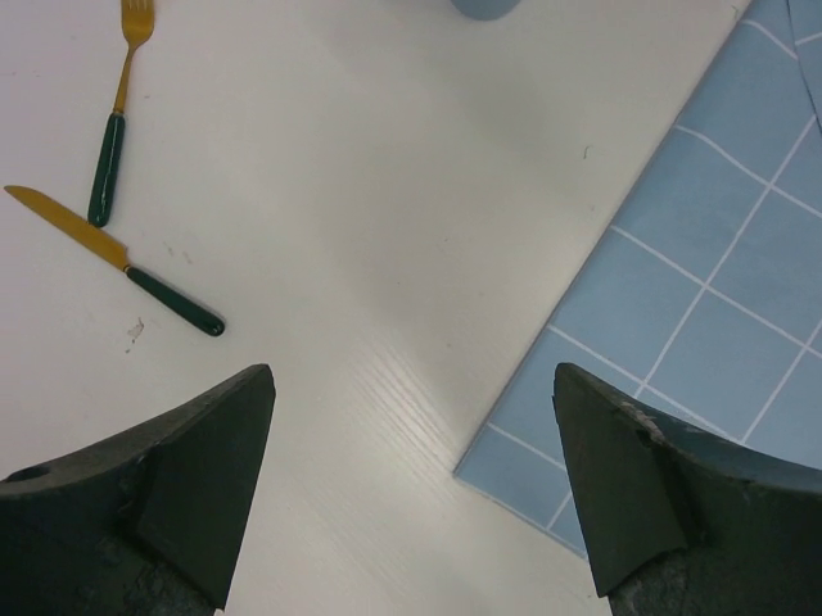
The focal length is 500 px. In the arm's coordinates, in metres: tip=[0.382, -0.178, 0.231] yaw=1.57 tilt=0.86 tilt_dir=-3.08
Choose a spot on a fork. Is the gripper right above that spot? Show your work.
Fork: at (100, 211)
Going straight down, the gripper lands at: (435, 328)
Error right in the image ≈ -0.245 m
Error up in the image ≈ 0.088 m
Image right, in the arm's axes = (cos(yaw), sin(yaw)) = (cos(1.57), sin(1.57)) = (0.001, 1.000)
Image up, in the arm's axes = (-sin(yaw), cos(yaw)) = (-1.000, 0.001)
Move = error right × image right + error up × image up = -0.245 × (0.001, 1.000) + 0.088 × (-1.000, 0.001) = (-0.088, -0.245) m
Target = tip + move = (0.382, -0.178) + (-0.088, -0.245) = (0.294, -0.423) m
Distance to move = √((-0.088)² + (-0.245)²) = 0.260 m
Lined up (within 0.02 m)? 0.260 ≥ 0.02, so no
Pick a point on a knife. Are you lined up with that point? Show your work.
Knife: at (44, 205)
Going straight down, the gripper lands at: (435, 328)
Error right in the image ≈ -0.292 m
Error up in the image ≈ 0.093 m
Image right, in the arm's axes = (cos(yaw), sin(yaw)) = (cos(1.57), sin(1.57)) = (0.001, 1.000)
Image up, in the arm's axes = (-sin(yaw), cos(yaw)) = (-1.000, 0.001)
Move = error right × image right + error up × image up = -0.292 × (0.001, 1.000) + 0.093 × (-1.000, 0.001) = (-0.093, -0.292) m
Target = tip + move = (0.382, -0.178) + (-0.093, -0.292) = (0.289, -0.470) m
Distance to move = √((-0.093)² + (-0.292)²) = 0.306 m
Lined up (within 0.02 m)? 0.306 ≥ 0.02, so no
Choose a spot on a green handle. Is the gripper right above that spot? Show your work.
Green handle: at (207, 321)
Going straight down, the gripper lands at: (435, 328)
Error right in the image ≈ -0.166 m
Error up in the image ≈ 0.006 m
Image right, in the arm's axes = (cos(yaw), sin(yaw)) = (cos(1.57), sin(1.57)) = (0.001, 1.000)
Image up, in the arm's axes = (-sin(yaw), cos(yaw)) = (-1.000, 0.001)
Move = error right × image right + error up × image up = -0.166 × (0.001, 1.000) + 0.006 × (-1.000, 0.001) = (-0.006, -0.166) m
Target = tip + move = (0.382, -0.178) + (-0.006, -0.166) = (0.376, -0.344) m
Distance to move = √((-0.006)² + (-0.166)²) = 0.166 m
Lined up (within 0.02 m)? 0.166 ≥ 0.02, so no
